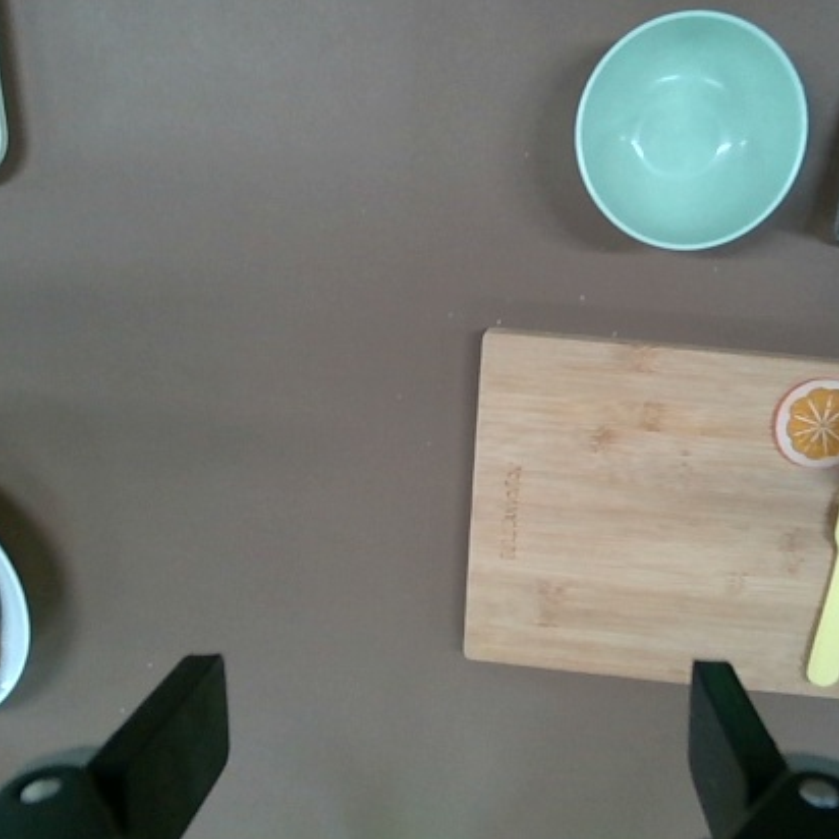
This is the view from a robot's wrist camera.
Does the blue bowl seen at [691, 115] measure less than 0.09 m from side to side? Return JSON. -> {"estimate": false}
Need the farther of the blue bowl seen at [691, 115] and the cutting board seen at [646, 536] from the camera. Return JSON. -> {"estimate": "cutting board"}
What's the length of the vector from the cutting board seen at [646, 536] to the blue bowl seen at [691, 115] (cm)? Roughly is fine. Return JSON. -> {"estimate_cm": 27}
